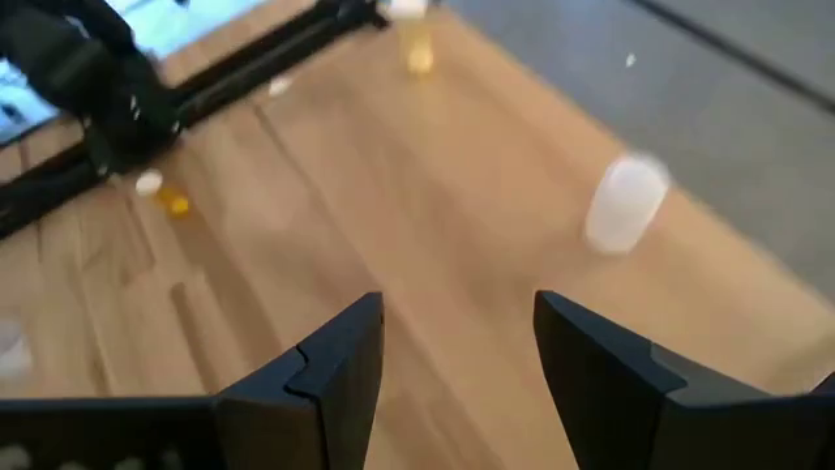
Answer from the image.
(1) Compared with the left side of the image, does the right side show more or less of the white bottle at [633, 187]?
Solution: more
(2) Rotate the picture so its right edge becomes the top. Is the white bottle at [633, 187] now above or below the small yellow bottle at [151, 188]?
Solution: above
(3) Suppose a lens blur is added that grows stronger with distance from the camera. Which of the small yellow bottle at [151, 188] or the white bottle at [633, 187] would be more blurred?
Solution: the small yellow bottle
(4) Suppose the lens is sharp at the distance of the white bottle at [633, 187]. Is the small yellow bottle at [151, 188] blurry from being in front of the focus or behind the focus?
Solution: behind the focus
